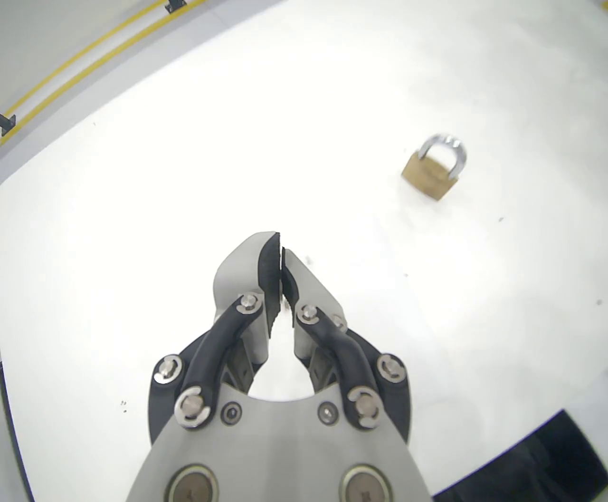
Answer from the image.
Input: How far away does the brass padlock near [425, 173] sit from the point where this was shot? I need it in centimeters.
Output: 20 centimeters
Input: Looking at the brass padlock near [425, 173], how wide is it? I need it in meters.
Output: 0.05 meters
